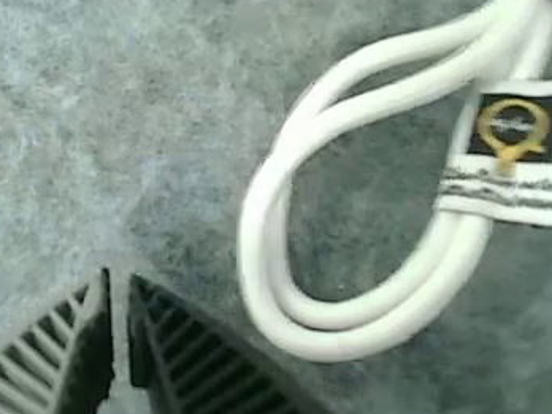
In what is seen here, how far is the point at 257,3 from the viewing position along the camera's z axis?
17.9 centimetres

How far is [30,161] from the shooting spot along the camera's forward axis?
16.9cm

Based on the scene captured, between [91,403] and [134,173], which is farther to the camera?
[134,173]

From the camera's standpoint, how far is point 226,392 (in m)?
0.103

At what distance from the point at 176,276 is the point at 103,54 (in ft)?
0.195

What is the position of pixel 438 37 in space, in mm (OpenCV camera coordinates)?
(33, -35, 154)

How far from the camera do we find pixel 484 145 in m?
0.149

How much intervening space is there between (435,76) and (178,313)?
71 millimetres

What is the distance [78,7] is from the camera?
0.588 ft

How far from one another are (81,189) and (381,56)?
0.245 feet

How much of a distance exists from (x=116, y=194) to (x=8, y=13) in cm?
5.7

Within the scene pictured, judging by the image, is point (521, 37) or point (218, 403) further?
point (521, 37)

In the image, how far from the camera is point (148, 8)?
7.06 inches

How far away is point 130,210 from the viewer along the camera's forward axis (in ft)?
0.547

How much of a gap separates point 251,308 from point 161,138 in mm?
50

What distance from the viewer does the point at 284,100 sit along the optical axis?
0.173 metres

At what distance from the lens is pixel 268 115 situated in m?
0.173

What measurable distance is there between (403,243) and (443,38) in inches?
1.75

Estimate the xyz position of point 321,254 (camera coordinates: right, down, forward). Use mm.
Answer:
(10, 11, 164)

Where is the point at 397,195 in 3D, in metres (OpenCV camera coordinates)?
(0.027, -0.002, 0.168)

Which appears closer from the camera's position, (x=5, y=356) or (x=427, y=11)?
(x=5, y=356)
